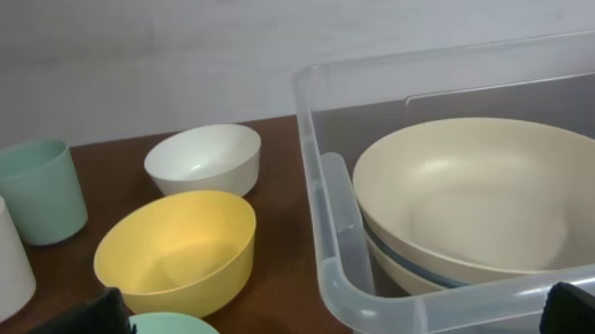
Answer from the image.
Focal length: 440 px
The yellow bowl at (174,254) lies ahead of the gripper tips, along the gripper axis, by twenty-three centimetres.
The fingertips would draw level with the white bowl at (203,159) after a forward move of thirty-eight centimetres.
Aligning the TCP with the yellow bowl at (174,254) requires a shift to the left.
